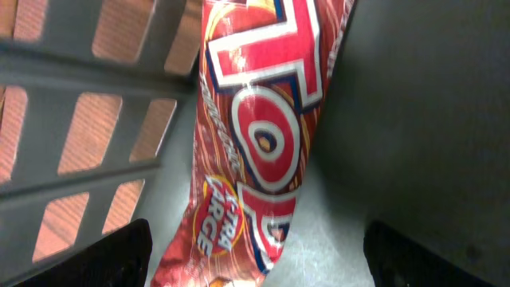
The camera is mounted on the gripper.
Which way is the red snack packet near column 272, row 40 from the hand, and how far along each of the hand's axes? (in centimeters) Answer: 0.5 cm to the right, 6.7 cm up, 0.4 cm forward
